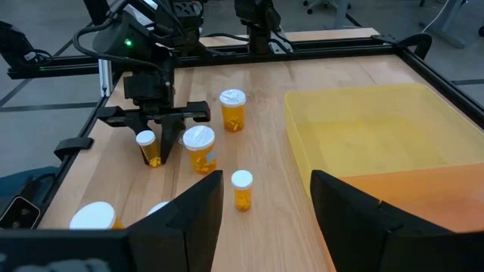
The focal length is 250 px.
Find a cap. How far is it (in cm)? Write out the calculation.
Pixel: (199, 136)
Opposite edges: (183, 138), (214, 138)
Apparent span = 214 - 183 = 31 px
Actual span ≈ 4.5 cm
Distance from the camera = focal length × actual span / apparent span = 250 × 4.5 / 31 = 36.3 cm
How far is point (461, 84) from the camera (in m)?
1.985
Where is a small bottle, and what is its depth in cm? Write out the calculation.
Pixel: (232, 98)
Opposite edges: (232, 89), (232, 131)
Apparent span = 131 - 89 = 42 px
Actual span ≈ 7.6 cm
Distance from the camera = focal length × actual span / apparent span = 250 × 7.6 / 42 = 45.2 cm
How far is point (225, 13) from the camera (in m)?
3.215
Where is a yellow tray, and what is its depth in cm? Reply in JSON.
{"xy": [376, 129], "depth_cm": 44.3}
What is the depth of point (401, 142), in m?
0.418
